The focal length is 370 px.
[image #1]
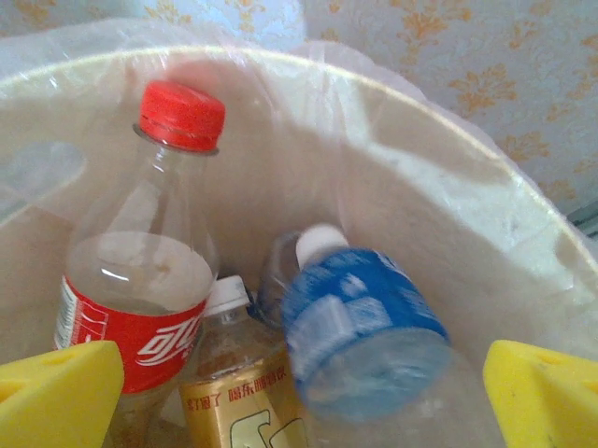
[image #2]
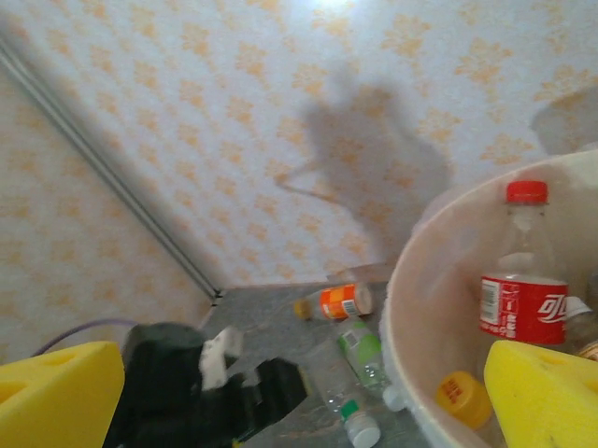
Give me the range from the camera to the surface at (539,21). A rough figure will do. 37 centimetres
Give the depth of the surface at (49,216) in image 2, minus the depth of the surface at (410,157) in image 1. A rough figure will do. 61 centimetres
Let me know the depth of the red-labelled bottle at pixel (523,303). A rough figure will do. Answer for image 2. 27 centimetres
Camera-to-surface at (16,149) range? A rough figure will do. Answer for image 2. 72 centimetres
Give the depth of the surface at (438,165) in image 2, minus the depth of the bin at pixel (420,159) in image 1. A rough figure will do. 38 centimetres
